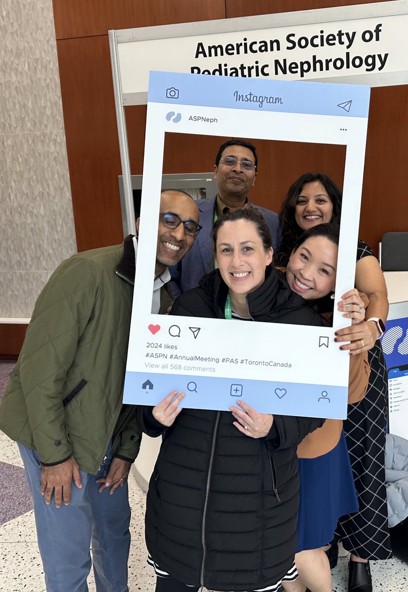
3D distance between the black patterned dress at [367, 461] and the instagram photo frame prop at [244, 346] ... 0.97m.
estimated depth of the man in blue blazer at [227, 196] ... 2.31m.
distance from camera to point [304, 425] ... 2.10m.
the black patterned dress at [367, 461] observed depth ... 2.74m.
